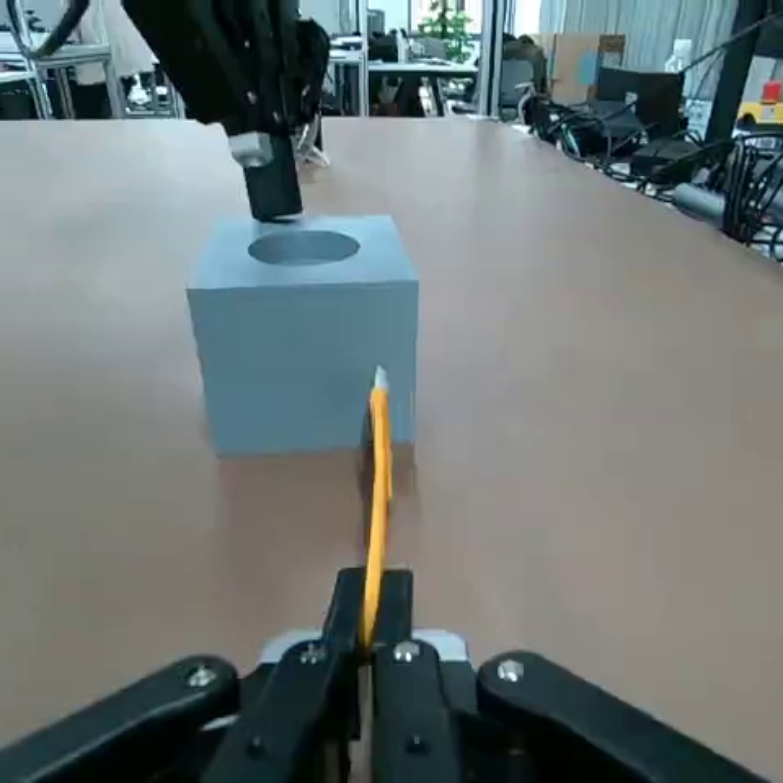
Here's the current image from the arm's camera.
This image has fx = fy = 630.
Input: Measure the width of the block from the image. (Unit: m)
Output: It measures about 0.087 m.
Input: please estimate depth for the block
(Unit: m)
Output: Roughly 0.242 m.
